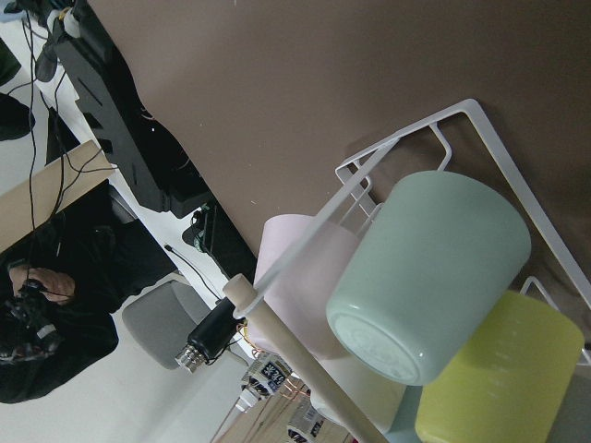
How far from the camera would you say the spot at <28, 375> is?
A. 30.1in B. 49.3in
B
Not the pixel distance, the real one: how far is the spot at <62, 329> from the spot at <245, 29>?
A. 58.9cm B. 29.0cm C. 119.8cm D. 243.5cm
C
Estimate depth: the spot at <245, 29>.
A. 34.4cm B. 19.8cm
A
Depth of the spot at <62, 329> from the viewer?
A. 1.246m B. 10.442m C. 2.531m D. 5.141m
A
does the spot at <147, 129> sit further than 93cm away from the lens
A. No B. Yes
A
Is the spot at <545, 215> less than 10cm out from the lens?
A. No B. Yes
A
